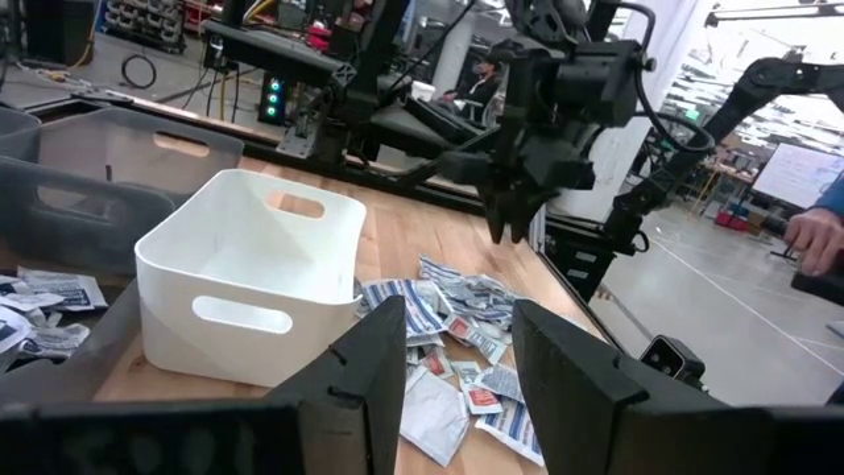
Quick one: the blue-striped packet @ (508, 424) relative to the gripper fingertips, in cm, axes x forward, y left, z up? (22.2, -5.4, -12.3)
